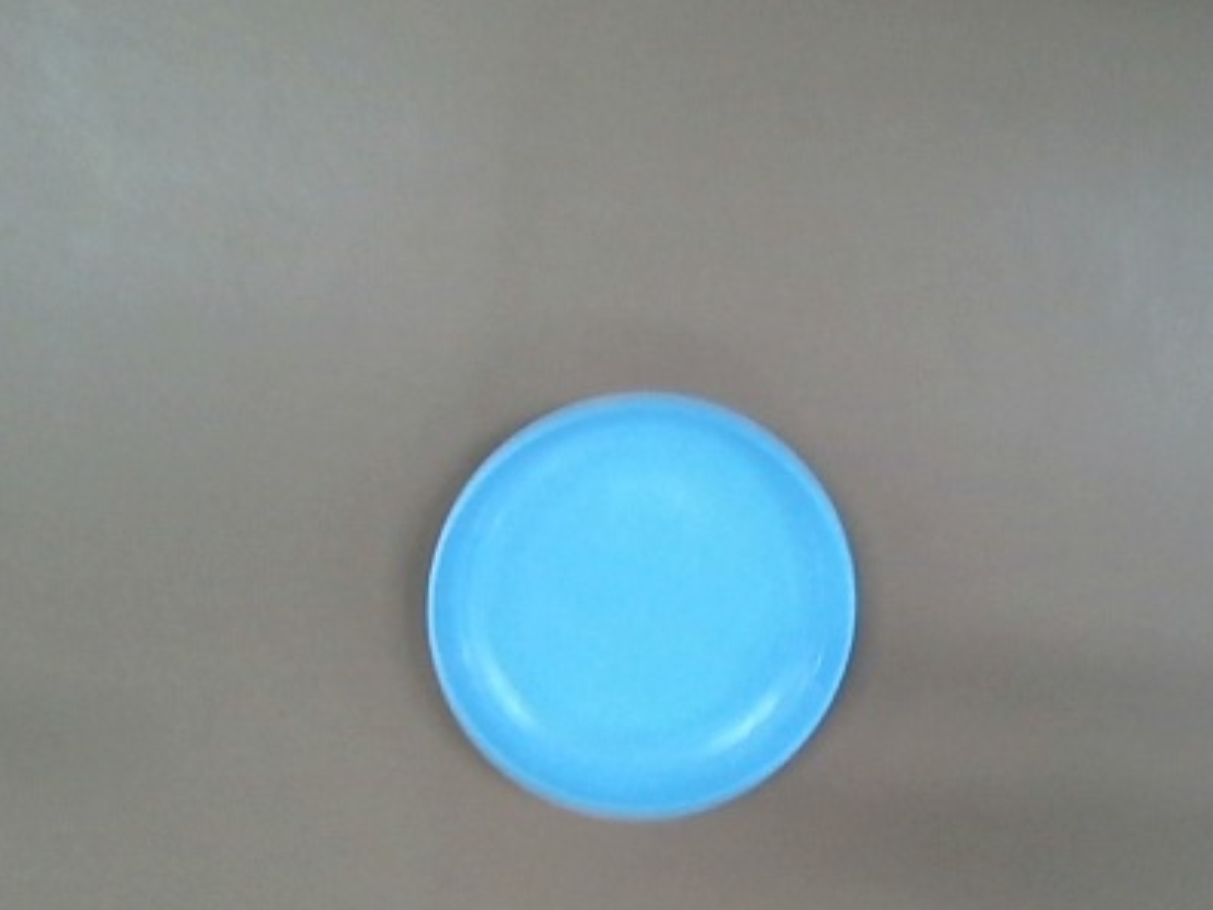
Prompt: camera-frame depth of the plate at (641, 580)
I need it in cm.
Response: 56.0 centimeters

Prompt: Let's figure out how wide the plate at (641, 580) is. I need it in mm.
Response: 196 millimeters

